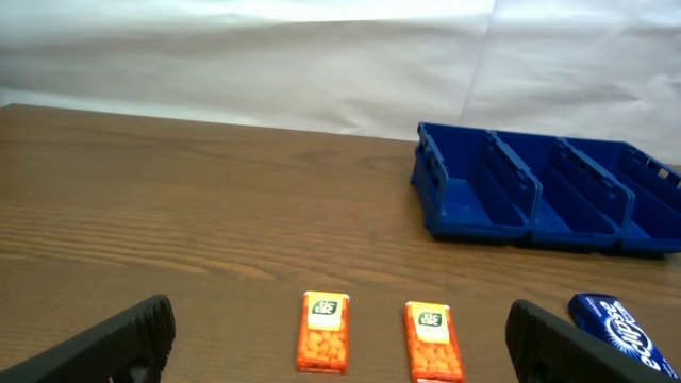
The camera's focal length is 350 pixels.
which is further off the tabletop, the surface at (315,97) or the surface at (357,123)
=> The surface at (315,97)
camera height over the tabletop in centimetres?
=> Around 24.5 centimeters
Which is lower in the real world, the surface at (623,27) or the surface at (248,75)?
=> The surface at (248,75)
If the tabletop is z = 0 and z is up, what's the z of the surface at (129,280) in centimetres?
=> Around 0.0 centimeters
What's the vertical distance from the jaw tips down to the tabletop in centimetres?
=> Around 16.3 centimeters
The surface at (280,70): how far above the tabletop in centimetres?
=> Around 10.3 centimeters
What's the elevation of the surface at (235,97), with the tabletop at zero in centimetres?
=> Around 5.1 centimeters
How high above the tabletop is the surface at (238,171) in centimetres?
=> Around 0.0 centimeters
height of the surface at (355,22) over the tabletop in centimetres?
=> Around 18.4 centimeters
